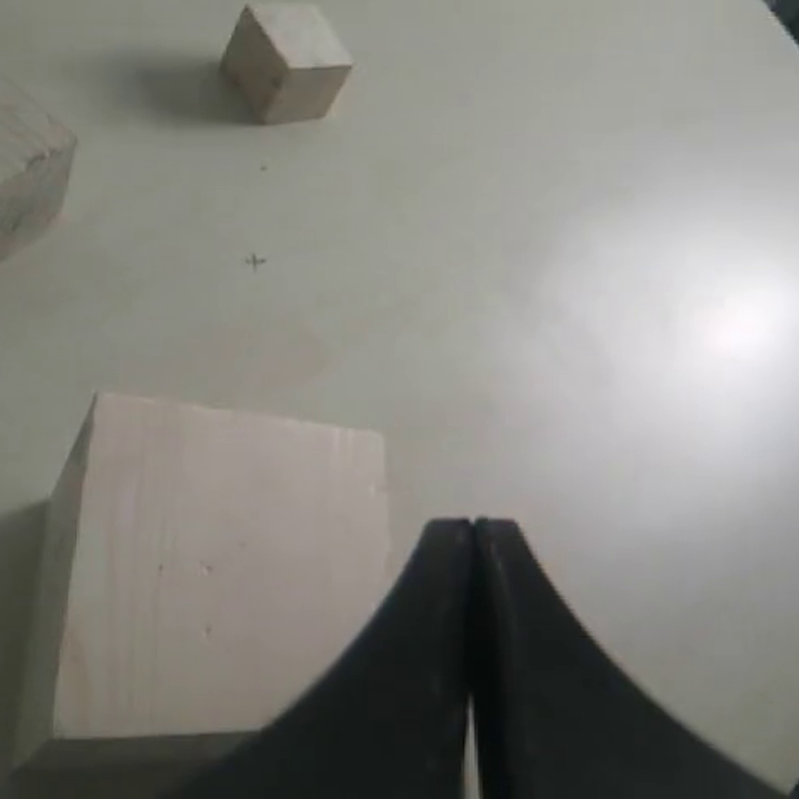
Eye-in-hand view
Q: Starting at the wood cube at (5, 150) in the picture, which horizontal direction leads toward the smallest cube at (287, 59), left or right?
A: Right.
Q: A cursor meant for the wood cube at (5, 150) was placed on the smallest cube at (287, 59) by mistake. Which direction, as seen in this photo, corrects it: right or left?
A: Left.
